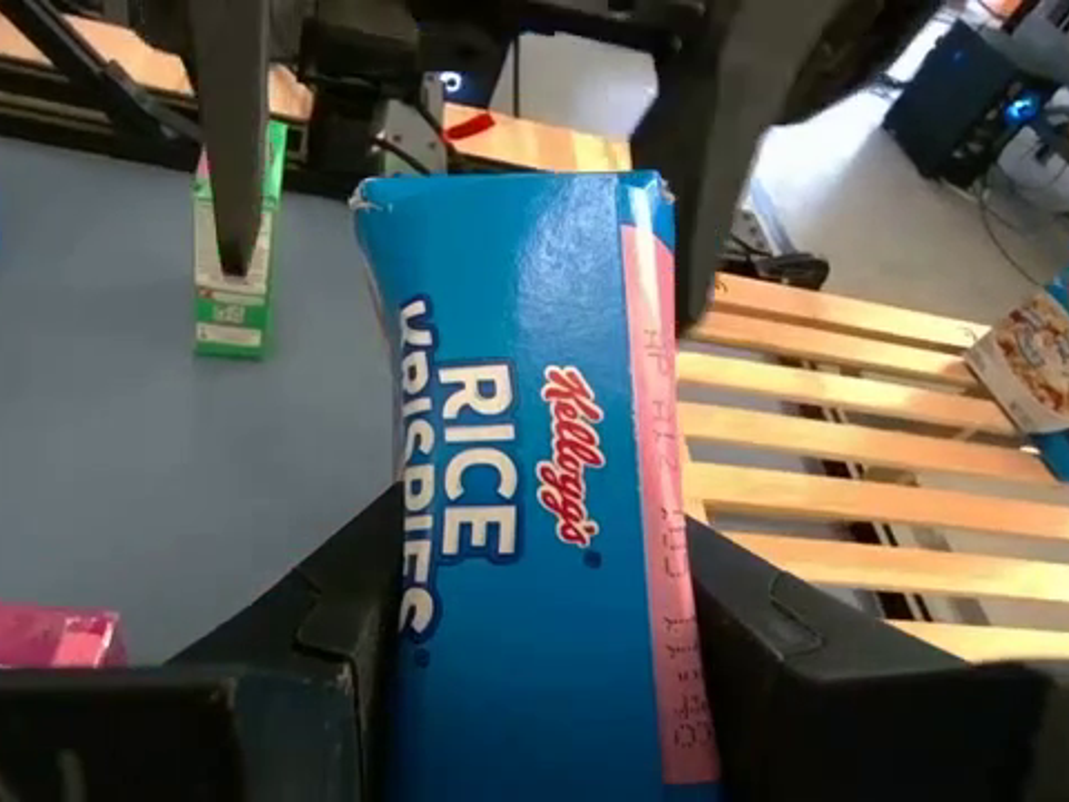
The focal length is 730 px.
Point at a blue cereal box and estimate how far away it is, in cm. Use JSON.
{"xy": [546, 705], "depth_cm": 6.8}
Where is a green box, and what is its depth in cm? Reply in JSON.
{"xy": [230, 299], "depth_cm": 39.9}
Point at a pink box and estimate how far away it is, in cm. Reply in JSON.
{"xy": [12, 636], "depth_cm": 20.3}
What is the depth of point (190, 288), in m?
0.464
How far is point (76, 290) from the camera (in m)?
0.440
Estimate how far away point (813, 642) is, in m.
0.062
